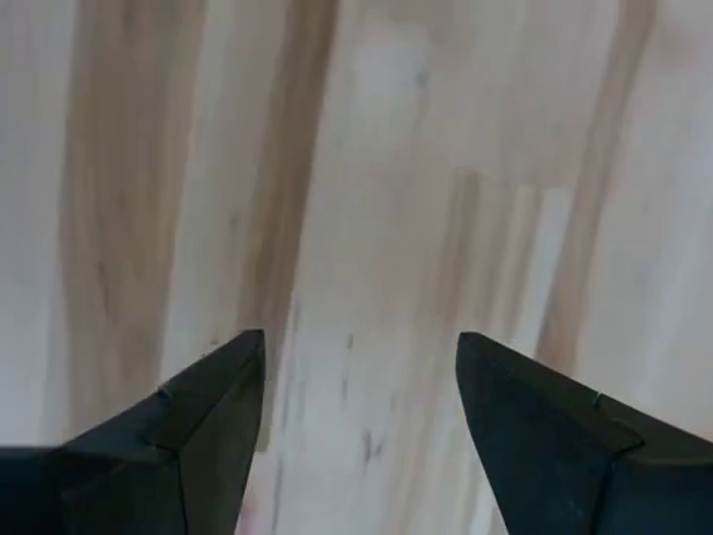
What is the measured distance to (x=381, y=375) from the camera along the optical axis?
0.18 meters

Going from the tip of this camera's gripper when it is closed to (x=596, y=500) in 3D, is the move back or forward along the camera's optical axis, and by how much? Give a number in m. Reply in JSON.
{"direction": "back", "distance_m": 0.045}

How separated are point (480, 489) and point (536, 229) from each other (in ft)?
0.33

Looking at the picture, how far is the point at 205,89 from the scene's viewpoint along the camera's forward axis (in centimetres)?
16.1

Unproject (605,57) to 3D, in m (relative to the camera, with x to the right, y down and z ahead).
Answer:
(0.080, -0.068, 0.160)

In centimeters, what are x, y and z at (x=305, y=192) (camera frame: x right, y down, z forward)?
(-1.8, -2.6, 16.6)

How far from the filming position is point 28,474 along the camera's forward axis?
0.03m

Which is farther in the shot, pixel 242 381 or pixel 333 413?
pixel 333 413

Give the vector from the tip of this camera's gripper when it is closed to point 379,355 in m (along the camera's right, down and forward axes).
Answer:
(0.005, 0.012, 0.065)

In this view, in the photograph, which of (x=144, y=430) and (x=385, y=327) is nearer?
(x=144, y=430)

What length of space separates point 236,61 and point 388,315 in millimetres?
101

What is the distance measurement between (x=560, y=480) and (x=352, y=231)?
0.11 metres

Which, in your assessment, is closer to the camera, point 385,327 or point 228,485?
point 228,485

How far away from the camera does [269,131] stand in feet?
0.54

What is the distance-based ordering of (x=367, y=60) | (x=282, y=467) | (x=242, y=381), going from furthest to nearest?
(x=282, y=467), (x=367, y=60), (x=242, y=381)

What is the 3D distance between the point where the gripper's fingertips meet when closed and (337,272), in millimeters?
64

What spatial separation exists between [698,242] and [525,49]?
0.289ft

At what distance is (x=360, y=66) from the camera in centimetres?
16.0

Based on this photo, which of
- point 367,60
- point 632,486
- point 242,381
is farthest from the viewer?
point 367,60

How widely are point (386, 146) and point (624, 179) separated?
0.263ft

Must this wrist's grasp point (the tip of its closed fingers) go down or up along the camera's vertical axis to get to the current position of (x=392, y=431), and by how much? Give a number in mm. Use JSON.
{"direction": "down", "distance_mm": 41}

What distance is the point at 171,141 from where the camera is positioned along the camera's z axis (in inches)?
6.44

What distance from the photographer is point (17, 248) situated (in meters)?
0.17

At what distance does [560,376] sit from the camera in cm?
8.5

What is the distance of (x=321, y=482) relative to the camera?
183mm

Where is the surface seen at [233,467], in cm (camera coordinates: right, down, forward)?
(-2.0, 3.3, 7.8)

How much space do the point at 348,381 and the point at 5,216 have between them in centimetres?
14.0
